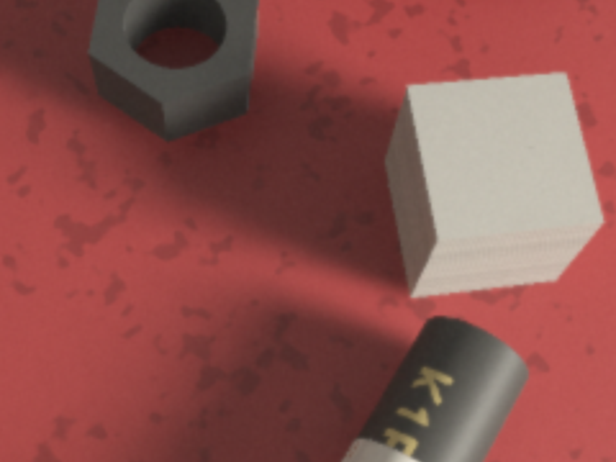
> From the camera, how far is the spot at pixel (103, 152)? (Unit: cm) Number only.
18.3
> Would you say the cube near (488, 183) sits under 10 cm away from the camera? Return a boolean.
False
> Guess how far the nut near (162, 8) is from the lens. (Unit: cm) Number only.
18.8
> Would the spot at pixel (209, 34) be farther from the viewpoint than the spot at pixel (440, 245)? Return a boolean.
True
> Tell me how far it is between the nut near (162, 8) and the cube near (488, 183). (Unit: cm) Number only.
6.7
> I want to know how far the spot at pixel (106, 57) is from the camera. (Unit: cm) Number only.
17.5
